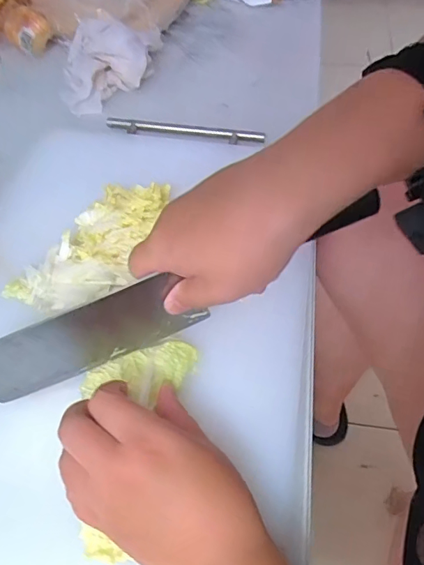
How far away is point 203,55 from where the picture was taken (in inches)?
26.46

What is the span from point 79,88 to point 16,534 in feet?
1.71

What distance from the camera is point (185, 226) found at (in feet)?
0.83

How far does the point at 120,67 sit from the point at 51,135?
0.13 metres

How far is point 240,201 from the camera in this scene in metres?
0.24

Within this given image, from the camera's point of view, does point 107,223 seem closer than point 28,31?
Yes

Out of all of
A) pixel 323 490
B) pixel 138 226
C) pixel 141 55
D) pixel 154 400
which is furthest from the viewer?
pixel 323 490

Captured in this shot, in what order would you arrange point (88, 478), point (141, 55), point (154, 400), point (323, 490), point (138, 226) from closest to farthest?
point (88, 478), point (154, 400), point (138, 226), point (141, 55), point (323, 490)

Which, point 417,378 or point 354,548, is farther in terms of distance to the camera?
point 354,548

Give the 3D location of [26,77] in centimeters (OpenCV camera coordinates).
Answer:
(-26.7, -29.7, 65.0)

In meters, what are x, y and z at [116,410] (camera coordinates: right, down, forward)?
(-0.059, 0.080, 0.281)

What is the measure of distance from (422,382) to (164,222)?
11.74 inches

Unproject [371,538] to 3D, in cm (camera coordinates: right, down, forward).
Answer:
(23.8, 38.1, 67.1)

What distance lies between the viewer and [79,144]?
0.55m

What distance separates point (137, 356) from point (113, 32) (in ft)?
1.53

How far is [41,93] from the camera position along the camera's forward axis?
0.63 m

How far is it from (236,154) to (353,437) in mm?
508

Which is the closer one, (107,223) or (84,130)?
(107,223)

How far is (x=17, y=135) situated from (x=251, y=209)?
463mm

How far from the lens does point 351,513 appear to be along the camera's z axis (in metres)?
0.69

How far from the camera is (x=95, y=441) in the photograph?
27.2 cm

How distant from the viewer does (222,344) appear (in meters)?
0.37

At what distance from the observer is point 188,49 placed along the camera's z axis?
676 millimetres
